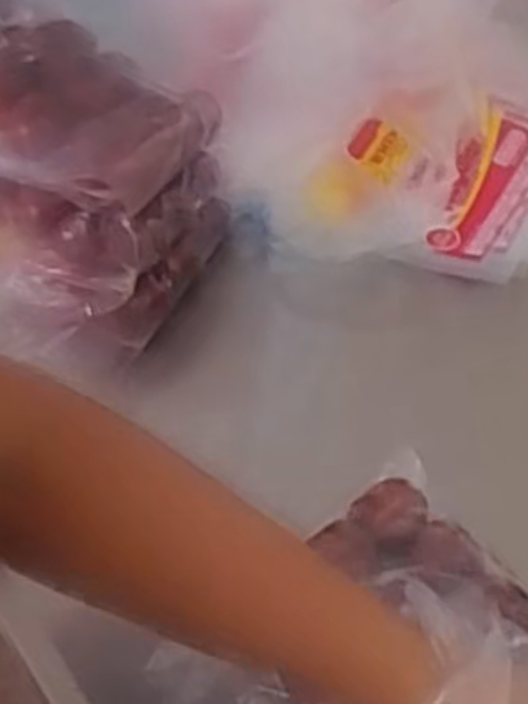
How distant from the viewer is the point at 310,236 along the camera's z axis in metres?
0.614

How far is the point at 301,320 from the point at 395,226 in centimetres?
7.6

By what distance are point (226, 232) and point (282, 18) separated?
0.472 feet

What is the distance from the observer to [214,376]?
586 millimetres

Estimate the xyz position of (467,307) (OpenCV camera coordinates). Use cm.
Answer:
(11.4, -2.5, 60.3)

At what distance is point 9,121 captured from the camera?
1.863 ft

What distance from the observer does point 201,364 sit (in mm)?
594

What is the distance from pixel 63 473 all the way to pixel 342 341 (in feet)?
0.839

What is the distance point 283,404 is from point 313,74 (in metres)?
0.215

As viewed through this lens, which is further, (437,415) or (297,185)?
(297,185)

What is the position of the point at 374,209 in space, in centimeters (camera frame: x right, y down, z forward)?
(6.3, -8.1, 61.0)

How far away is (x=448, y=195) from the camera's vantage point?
0.639m

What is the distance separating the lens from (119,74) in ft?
1.961

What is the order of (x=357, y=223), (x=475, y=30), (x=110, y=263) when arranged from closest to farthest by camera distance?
(x=110, y=263)
(x=357, y=223)
(x=475, y=30)

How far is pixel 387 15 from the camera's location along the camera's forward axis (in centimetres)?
70.2

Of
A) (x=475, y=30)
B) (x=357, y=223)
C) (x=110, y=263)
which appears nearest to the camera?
(x=110, y=263)

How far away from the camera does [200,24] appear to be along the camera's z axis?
68.3 centimetres

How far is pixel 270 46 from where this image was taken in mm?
658

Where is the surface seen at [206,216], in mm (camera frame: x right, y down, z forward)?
(-34, -78, 621)

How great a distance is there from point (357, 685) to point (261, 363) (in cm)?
24.0

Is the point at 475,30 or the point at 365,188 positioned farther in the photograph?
the point at 475,30

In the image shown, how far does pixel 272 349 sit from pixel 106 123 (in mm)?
151

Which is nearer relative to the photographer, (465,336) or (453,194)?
(465,336)
